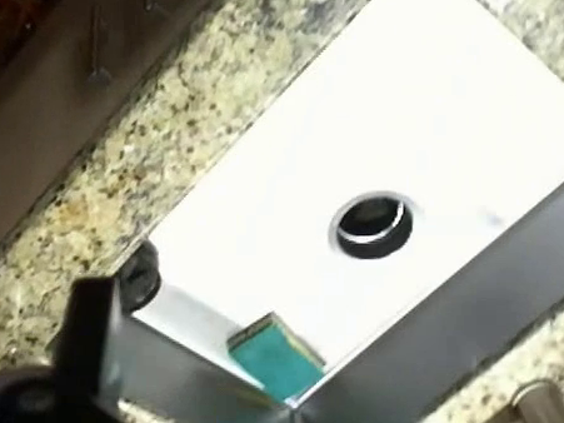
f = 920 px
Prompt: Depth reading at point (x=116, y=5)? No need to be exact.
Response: 1010mm

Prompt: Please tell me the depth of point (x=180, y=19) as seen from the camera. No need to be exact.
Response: 751mm

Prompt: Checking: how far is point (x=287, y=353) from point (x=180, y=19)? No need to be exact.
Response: 493mm

